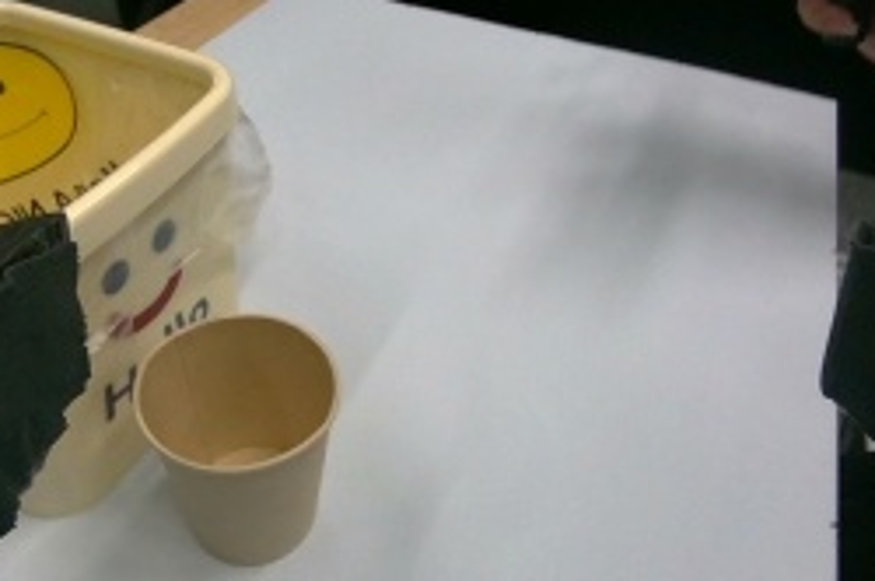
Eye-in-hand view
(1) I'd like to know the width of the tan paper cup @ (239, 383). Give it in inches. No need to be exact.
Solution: 3 in.
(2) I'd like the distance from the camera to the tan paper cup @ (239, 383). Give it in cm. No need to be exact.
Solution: 32 cm.
